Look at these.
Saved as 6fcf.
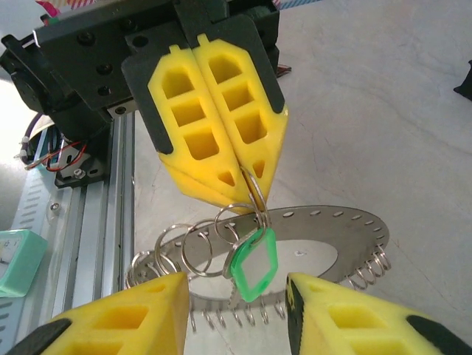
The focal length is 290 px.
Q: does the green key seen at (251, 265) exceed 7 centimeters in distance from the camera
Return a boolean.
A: true
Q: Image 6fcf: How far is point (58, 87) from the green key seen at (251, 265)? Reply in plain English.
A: Somewhere around 32.8 centimeters.
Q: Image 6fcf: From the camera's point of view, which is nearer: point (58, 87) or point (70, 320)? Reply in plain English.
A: Closer: point (70, 320)
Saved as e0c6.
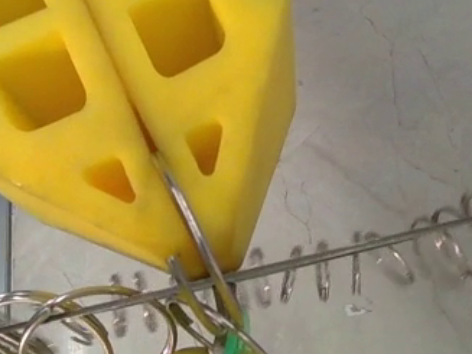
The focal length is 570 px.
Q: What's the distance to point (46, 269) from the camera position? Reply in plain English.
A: It's 28.9 centimeters away.
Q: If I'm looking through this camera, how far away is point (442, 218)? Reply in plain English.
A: Approximately 27.3 centimeters.
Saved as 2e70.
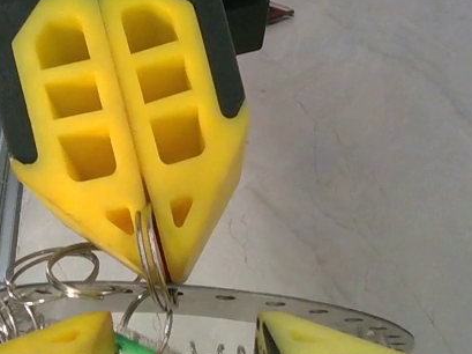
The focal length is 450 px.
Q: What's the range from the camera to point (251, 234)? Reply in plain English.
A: Roughly 31.3 centimeters.
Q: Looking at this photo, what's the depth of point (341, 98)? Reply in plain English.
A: It's roughly 39.5 centimeters from the lens.
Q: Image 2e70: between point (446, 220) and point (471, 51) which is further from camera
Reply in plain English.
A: Point (471, 51).
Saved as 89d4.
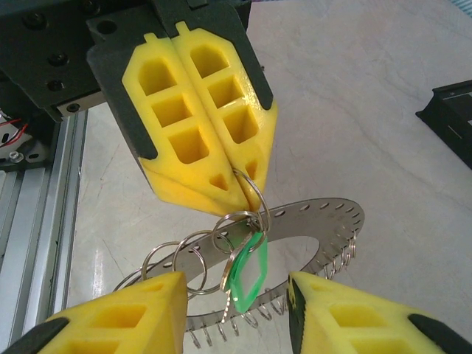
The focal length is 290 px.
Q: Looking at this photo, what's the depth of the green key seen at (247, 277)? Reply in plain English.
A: It's 10.8 centimeters away.
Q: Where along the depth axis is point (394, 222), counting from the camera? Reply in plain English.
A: The camera is 30.4 centimeters from point (394, 222).
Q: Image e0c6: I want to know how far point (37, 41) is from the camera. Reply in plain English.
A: Roughly 7.0 centimeters from the viewpoint.
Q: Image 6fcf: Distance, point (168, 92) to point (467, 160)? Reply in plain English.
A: Around 35.5 centimeters, point to point.
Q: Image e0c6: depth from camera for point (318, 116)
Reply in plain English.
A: Around 31.6 centimeters.
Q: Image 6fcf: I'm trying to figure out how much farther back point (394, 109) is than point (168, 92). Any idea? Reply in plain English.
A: by 27.7 centimeters
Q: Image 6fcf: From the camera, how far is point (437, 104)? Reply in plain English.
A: Its depth is about 37.7 centimeters.
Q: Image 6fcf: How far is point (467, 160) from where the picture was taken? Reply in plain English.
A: I'd say 31.8 centimeters.
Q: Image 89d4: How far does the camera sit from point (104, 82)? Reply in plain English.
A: I'd say 8.6 centimeters.
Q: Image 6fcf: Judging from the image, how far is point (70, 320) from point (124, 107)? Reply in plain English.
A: It comes to 11.0 centimeters.
